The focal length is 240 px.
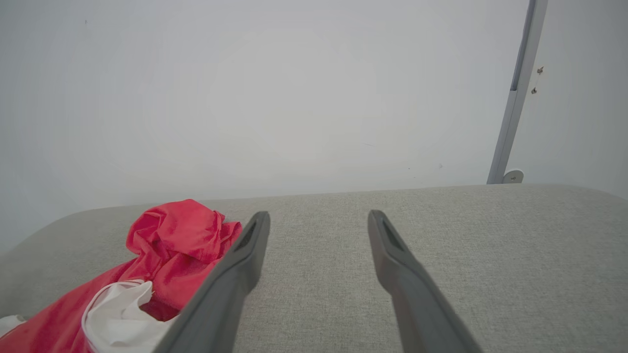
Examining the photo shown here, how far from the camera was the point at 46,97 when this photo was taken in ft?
1.757

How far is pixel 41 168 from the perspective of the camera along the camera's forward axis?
2.154ft

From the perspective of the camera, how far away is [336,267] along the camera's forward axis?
272 mm

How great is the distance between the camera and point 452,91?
448mm

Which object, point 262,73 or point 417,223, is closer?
point 417,223

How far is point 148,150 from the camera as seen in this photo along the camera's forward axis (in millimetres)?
581

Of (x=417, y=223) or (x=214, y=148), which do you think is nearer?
(x=417, y=223)

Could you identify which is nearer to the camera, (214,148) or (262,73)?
(262,73)

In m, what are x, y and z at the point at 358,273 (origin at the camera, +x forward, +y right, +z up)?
(0.262, 0.048, -0.105)

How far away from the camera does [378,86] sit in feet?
1.500

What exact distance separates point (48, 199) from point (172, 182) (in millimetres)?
471

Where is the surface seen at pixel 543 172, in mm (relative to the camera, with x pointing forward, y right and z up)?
(572, 552, 8)

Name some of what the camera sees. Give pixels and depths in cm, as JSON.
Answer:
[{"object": "slim grey post", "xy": [515, 98], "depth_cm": 49.9}, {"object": "pale wall", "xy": [294, 98], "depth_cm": 48.4}]

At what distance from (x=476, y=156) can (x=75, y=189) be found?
104.3 centimetres

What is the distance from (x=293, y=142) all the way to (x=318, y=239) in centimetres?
27.3

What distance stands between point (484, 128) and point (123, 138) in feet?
2.613

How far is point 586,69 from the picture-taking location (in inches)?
17.81

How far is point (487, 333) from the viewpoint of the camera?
19.4 cm
